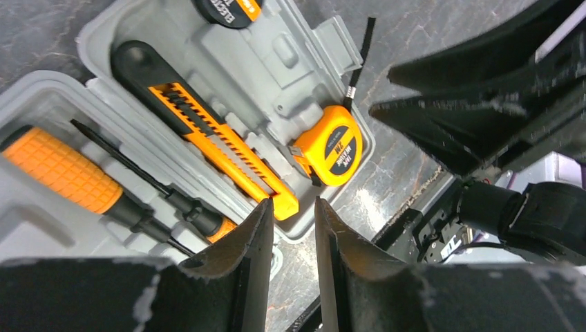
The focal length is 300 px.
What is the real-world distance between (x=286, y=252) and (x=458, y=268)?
256 millimetres

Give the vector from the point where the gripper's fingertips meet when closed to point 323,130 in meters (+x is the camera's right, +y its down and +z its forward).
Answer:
(0.022, -0.047, 0.082)

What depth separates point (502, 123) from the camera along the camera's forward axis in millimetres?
172

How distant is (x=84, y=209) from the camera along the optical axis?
17.8 cm

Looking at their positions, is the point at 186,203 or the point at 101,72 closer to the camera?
the point at 101,72

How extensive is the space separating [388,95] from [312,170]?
124mm

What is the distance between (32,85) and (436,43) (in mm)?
347

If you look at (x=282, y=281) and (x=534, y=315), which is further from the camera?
(x=282, y=281)

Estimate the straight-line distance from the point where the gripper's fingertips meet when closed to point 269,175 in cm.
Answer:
7.6

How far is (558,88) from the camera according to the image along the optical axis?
0.141 metres

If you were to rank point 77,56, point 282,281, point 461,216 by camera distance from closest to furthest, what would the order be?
point 77,56, point 282,281, point 461,216

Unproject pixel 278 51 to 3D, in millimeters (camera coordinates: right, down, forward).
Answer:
(-14, -84, 218)

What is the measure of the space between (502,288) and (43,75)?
0.189 meters

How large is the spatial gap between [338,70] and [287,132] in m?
0.062

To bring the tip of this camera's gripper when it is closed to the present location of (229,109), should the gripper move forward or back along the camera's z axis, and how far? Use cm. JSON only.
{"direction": "forward", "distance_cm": 5.8}

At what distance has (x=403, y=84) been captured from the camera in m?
0.244

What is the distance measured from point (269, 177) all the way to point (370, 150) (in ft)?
0.356

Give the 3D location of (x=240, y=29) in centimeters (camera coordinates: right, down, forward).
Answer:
(-3.7, -8.9, 19.2)

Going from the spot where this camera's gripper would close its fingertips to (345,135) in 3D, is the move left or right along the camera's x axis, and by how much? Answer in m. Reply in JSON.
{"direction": "right", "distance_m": 0.041}

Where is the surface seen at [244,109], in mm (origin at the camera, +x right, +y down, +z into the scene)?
(-38, -41, 212)

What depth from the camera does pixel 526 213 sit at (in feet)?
1.074

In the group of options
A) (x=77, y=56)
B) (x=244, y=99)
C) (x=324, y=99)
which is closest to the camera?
(x=77, y=56)

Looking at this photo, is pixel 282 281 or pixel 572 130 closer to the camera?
pixel 572 130

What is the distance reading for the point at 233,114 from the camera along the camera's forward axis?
0.205 m

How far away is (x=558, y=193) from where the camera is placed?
1.046ft

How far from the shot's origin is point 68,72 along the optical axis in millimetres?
163

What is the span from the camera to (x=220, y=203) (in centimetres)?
20.6
